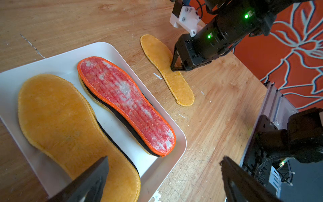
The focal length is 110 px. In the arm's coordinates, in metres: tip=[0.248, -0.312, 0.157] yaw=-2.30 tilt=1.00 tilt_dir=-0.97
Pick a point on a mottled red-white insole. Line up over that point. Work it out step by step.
Mottled red-white insole: at (126, 104)
Going straight down, the gripper lands at: (137, 161)
Error right in the picture ≈ -0.037 m
Error up in the picture ≈ 0.088 m
Picture right, in the arm's axes = (cos(yaw), sin(yaw)) = (cos(-2.30), sin(-2.30)) = (-0.666, -0.746)
Picture up, in the arm's axes = (-sin(yaw), cos(yaw)) = (0.746, -0.666)
Move = error right × picture right + error up × picture up = -0.037 × (-0.666, -0.746) + 0.088 × (0.746, -0.666) = (0.090, -0.031) m
Target = tip + move = (0.248, -0.312) + (0.090, -0.031) = (0.338, -0.343) m
Distance to move = √(0.090² + (-0.031)²) = 0.095 m
Lined up already (within 0.02 m)? 0.095 ≥ 0.02, so no
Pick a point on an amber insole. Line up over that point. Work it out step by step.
Amber insole: at (57, 118)
Going straight down, the gripper lands at: (137, 161)
Error right in the picture ≈ -0.127 m
Error up in the picture ≈ 0.052 m
Picture right, in the arm's axes = (cos(yaw), sin(yaw)) = (cos(-2.30), sin(-2.30)) = (-0.666, -0.746)
Picture up, in the arm's axes = (-sin(yaw), cos(yaw)) = (0.746, -0.666)
Move = error right × picture right + error up × picture up = -0.127 × (-0.666, -0.746) + 0.052 × (0.746, -0.666) = (0.123, 0.060) m
Target = tip + move = (0.248, -0.312) + (0.123, 0.060) = (0.371, -0.252) m
Distance to move = √(0.123² + 0.060²) = 0.137 m
Lined up already (within 0.02 m)? 0.137 ≥ 0.02, so no
